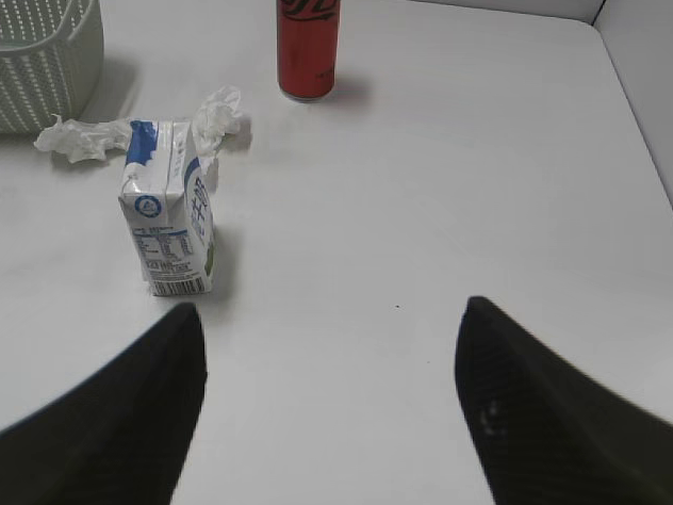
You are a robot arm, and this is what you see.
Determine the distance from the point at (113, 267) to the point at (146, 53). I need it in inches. 10.6 in
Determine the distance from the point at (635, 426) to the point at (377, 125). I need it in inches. 17.6 in
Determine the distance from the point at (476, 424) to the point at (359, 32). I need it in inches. 22.0 in
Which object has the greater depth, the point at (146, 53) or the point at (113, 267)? the point at (146, 53)
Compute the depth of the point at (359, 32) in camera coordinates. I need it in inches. 23.2 in
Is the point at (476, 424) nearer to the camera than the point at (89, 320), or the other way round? the point at (476, 424)
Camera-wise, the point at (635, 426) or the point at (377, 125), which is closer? the point at (635, 426)
